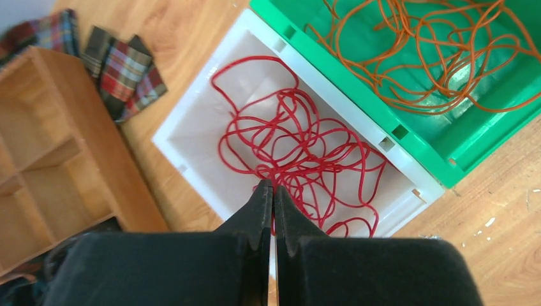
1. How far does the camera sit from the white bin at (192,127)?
Maybe 21.2cm.
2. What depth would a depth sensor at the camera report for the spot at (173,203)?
The depth is 30.7cm.
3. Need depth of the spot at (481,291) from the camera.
22.0cm from the camera.
